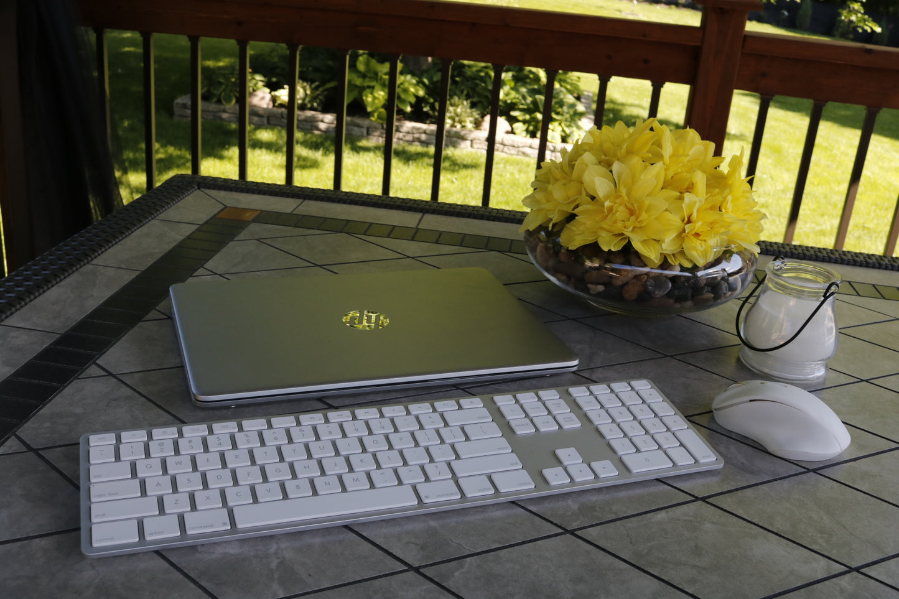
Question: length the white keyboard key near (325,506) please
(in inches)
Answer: around 4.8 inches

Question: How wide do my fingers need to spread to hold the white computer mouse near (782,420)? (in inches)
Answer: around 1.9 inches

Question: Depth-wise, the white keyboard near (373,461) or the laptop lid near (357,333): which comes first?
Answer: the white keyboard

